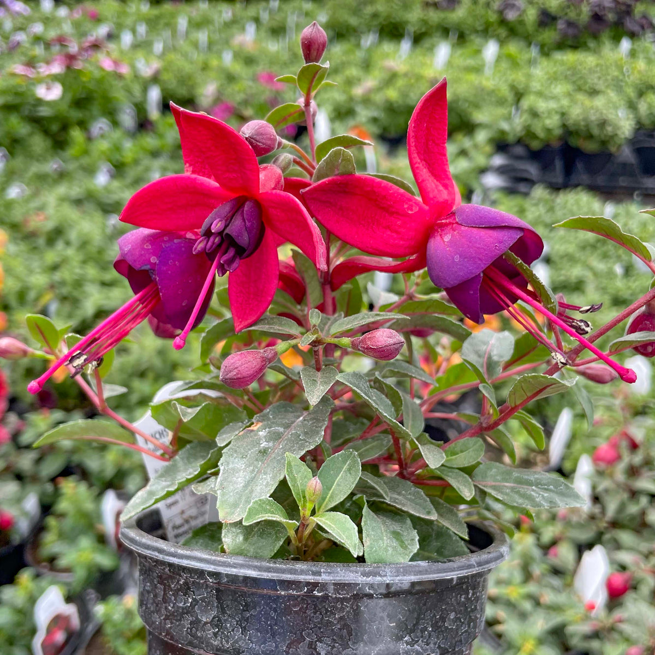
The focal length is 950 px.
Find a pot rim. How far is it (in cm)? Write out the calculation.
Location: (316, 570)
Endpoints: (122, 541), (497, 564)
Size in the image = sqrt((497 - 122)^2 + (564 - 541)^2) = 376 px
Physical size ≈ 9.7 cm
Distance from the camera = focal length * physical size / size in the image = 950 * 9.7 / 376 = 24.5 cm
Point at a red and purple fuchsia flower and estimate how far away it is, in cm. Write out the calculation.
Location: (439, 233)
Endpoints: (339, 176), (635, 377)
Size in the image = sqrt((635 - 339)^2 + (377 - 176)^2) = 358 px
Physical size ≈ 9.4 cm
Distance from the camera = focal length * physical size / size in the image = 950 * 9.4 / 358 = 24.9 cm
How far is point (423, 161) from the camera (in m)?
0.255
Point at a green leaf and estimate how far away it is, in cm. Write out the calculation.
Location: (266, 454)
Endpoints: (217, 506), (323, 397)
Size in the image = sqrt((323 - 217)^2 + (506 - 397)^2) = 152 px
Physical size ≈ 4.1 cm
Distance from the camera = focal length * physical size / size in the image = 950 * 4.1 / 152 = 25.6 cm
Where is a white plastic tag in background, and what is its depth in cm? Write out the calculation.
Location: (185, 498)
Endpoints: (160, 388), (185, 537)
Size in the image = sqrt((185 - 160)^2 + (537 - 388)^2) = 151 px
Physical size ≈ 4.9 cm
Distance from the camera = focal length * physical size / size in the image = 950 * 4.9 / 151 = 30.8 cm
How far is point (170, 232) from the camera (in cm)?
26.1
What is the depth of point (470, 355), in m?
0.299
